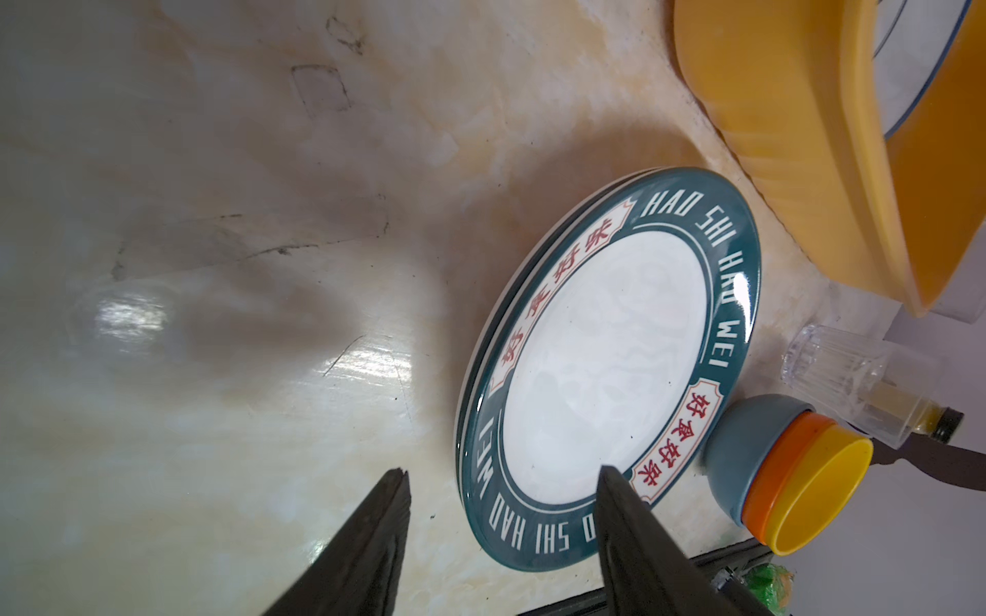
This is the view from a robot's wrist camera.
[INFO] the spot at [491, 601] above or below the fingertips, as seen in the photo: Below.
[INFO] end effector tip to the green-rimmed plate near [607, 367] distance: 4.2 inches.
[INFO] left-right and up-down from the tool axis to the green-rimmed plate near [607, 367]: 2.3 inches to the right, 1.0 inches down.
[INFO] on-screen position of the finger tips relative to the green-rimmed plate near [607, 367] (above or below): Below.
